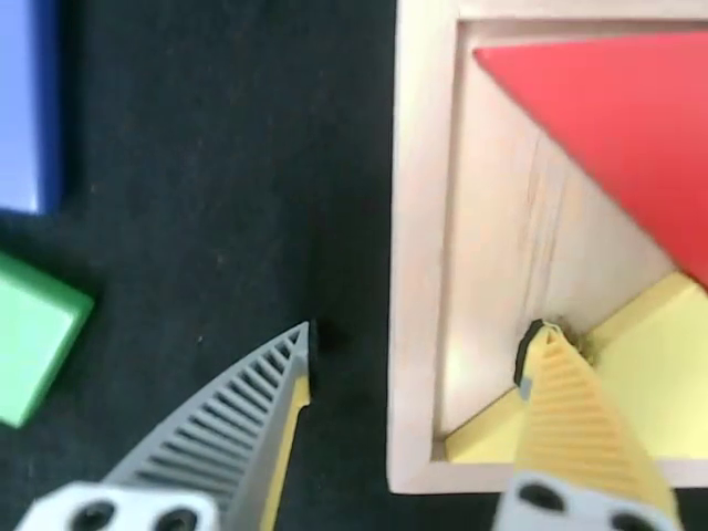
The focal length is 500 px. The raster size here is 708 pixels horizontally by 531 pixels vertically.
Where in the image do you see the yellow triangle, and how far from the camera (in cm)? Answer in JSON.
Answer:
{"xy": [652, 371], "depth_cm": 11.3}

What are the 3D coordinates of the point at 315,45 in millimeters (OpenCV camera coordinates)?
(-5, -38, 90)

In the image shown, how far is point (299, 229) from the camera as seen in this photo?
0.104m

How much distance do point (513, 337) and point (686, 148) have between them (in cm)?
5.1

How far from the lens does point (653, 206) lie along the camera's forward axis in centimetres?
9.9

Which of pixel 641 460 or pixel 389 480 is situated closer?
pixel 641 460

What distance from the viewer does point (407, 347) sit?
0.368 ft

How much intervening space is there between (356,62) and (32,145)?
6.0 cm

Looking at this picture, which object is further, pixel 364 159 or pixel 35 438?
pixel 35 438

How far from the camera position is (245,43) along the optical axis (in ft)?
0.296

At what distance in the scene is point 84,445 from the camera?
0.127 meters

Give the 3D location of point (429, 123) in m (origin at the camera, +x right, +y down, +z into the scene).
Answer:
(0.016, -0.026, 0.094)

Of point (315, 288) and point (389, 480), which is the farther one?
point (389, 480)

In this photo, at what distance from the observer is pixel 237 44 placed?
90 mm

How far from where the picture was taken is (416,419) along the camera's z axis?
4.69 inches

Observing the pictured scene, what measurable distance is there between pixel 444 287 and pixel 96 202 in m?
0.075

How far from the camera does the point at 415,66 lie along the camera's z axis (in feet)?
0.297

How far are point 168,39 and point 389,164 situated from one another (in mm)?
46
